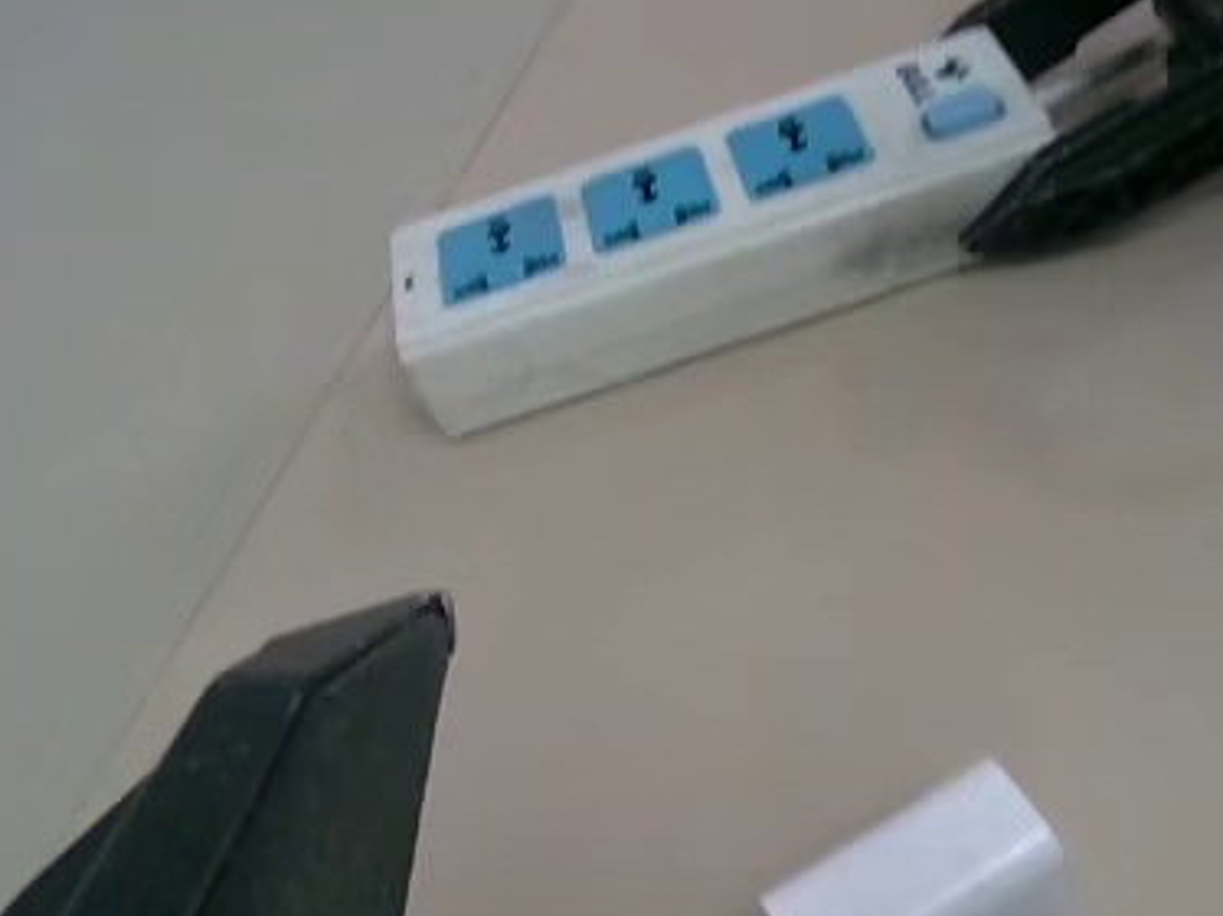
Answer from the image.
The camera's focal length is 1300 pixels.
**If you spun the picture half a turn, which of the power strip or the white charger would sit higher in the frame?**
The white charger.

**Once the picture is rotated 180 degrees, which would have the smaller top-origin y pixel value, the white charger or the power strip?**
The white charger.

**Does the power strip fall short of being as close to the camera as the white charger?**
Yes.

